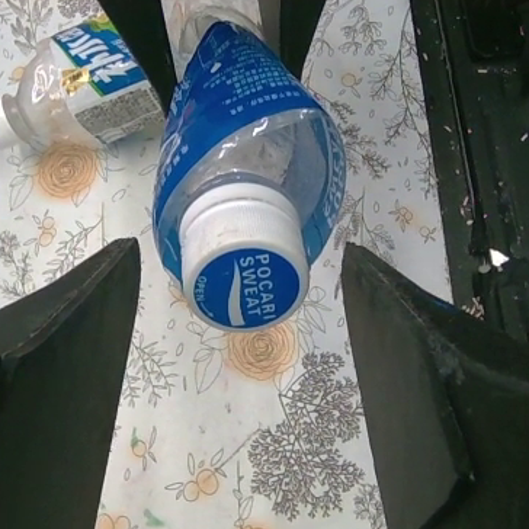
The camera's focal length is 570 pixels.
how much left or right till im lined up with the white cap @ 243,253 That's 0.1 centimeters to the right.
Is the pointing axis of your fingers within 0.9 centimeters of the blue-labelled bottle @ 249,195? Nope
